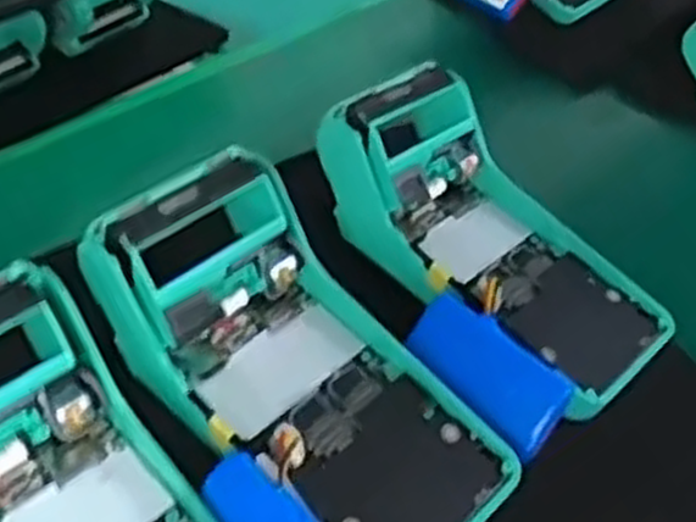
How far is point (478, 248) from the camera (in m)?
0.374
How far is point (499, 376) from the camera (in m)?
0.368
